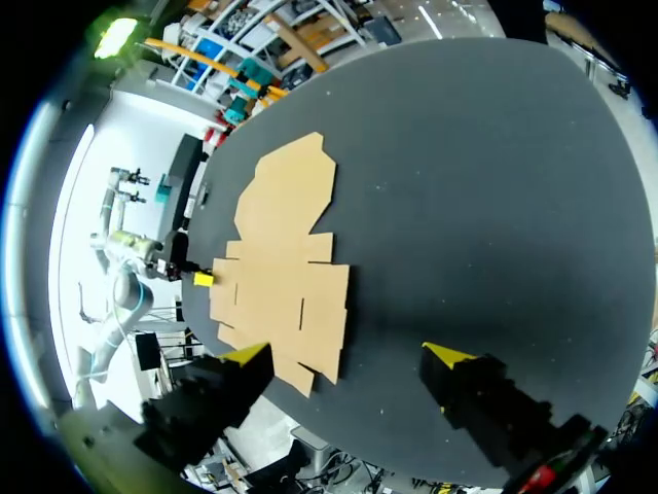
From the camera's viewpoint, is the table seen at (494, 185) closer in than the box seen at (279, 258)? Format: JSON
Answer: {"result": true}
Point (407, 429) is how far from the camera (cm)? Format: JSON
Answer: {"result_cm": 18.2}
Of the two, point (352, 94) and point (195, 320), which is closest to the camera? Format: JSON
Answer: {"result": "point (352, 94)"}
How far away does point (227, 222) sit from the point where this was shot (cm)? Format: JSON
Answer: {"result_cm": 45.9}
